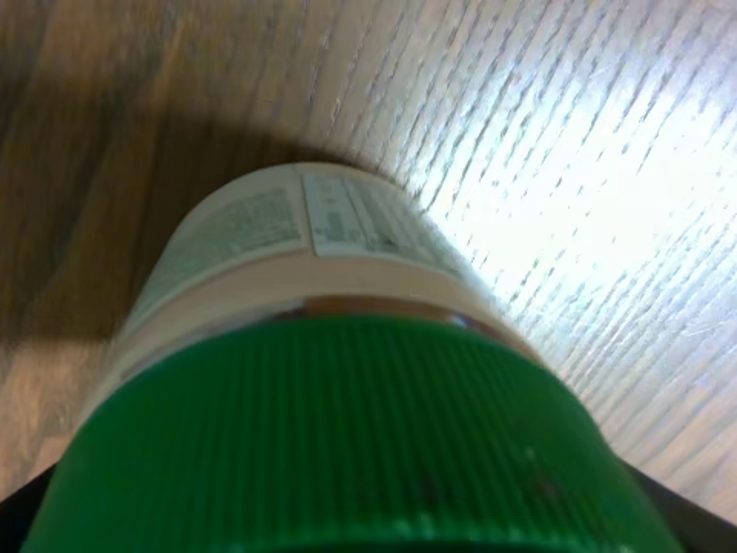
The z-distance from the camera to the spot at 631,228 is 4.8in.
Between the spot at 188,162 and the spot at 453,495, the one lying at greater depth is the spot at 188,162.
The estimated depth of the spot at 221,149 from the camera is 3.9in.
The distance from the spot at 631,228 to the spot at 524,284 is 1.1in.
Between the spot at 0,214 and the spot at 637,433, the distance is 7.0in.
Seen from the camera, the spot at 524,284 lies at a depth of 4.9in.
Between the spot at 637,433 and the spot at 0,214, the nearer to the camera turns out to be the spot at 0,214.
